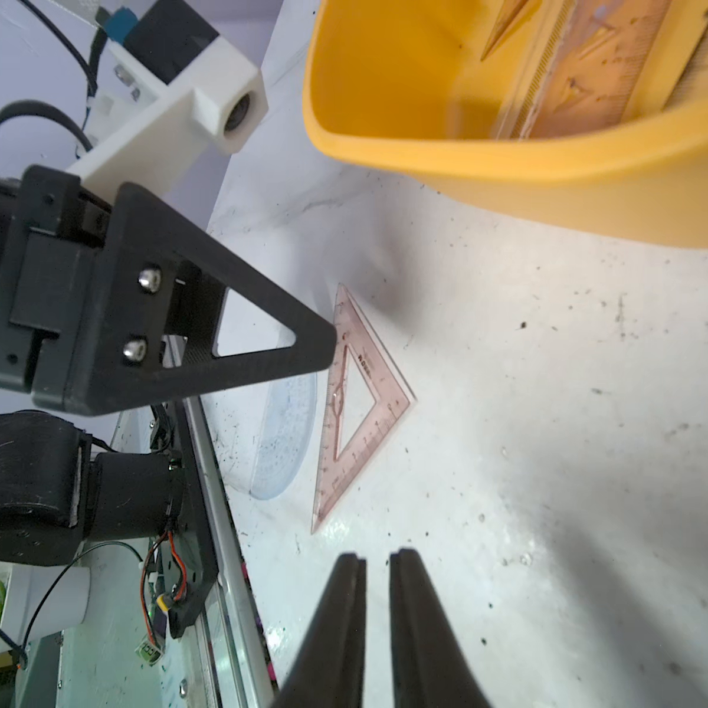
In camera coordinates, the bluish protractor at column 283, row 436 has a depth of 23.7 cm.
Measured left/right from the fingertips, the bluish protractor at column 283, row 436 sits 5.6 cm left.
